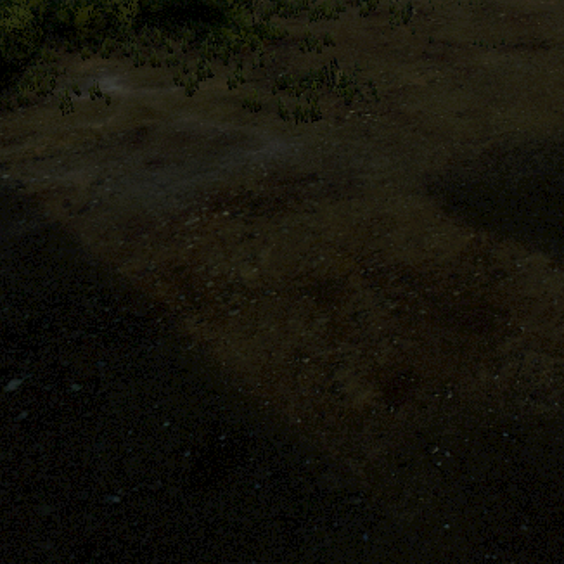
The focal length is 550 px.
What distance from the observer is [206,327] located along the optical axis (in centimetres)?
659

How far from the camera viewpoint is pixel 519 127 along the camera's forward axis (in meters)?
10.4

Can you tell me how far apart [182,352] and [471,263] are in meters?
3.75

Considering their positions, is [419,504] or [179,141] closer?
[419,504]

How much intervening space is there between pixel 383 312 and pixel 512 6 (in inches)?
618

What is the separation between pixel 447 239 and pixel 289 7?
1433cm

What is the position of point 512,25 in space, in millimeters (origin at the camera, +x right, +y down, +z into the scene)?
(6643, -7229, 16086)

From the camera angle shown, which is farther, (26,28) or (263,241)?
(26,28)

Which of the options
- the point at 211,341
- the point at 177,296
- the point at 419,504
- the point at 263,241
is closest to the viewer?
the point at 419,504

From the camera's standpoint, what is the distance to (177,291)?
7322mm

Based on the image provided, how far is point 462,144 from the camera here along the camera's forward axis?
1007cm

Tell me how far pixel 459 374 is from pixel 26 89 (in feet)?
46.8

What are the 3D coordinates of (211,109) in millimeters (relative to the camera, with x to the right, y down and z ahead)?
(-1465, -3717, 12971)

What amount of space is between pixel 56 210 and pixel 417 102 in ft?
24.4

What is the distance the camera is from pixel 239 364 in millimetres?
6043

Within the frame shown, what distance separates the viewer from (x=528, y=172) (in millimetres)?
8840

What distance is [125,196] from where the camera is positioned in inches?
386

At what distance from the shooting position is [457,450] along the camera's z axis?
4.74m

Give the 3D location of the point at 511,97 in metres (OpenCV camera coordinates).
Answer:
(4.86, -3.82, 11.71)

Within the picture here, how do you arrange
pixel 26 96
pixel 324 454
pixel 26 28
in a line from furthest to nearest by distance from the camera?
pixel 26 28, pixel 26 96, pixel 324 454

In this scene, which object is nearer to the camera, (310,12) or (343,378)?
(343,378)

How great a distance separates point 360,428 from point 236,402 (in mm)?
1307

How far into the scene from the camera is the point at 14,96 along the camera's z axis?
1519 cm
